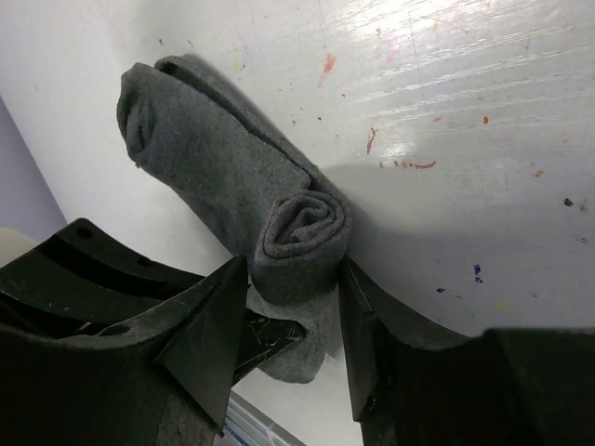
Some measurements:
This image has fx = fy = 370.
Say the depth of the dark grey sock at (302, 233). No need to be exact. ~13 cm.
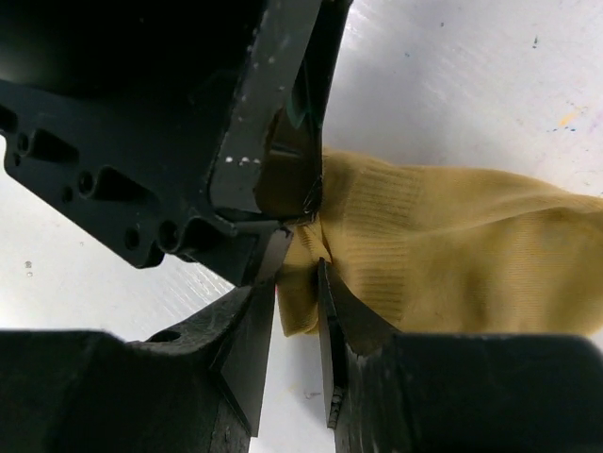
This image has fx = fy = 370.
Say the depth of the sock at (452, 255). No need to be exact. ~13 cm.
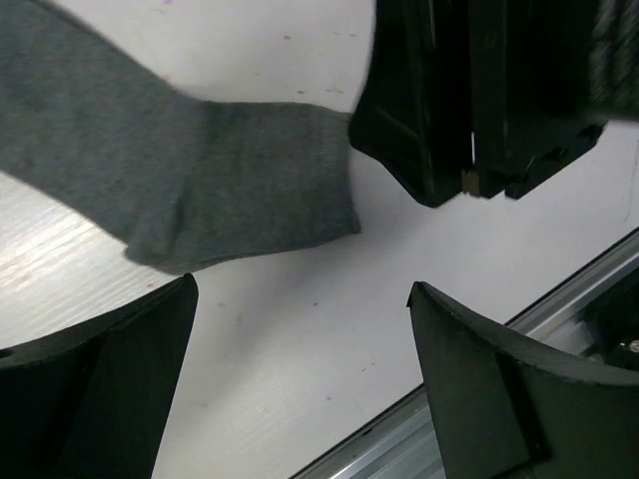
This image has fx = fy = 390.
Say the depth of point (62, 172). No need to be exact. ~21 cm.
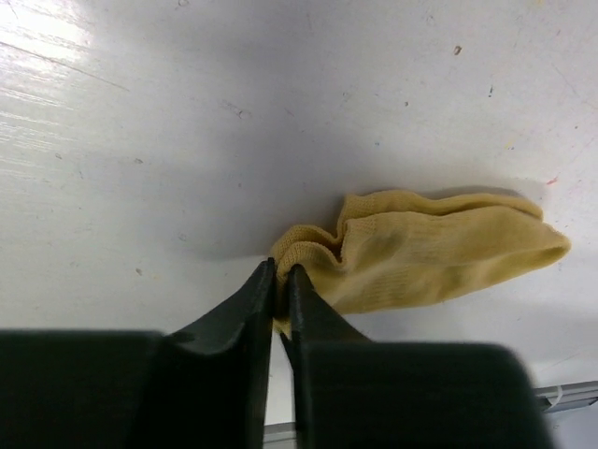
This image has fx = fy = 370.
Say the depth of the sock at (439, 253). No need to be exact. ~17 cm.
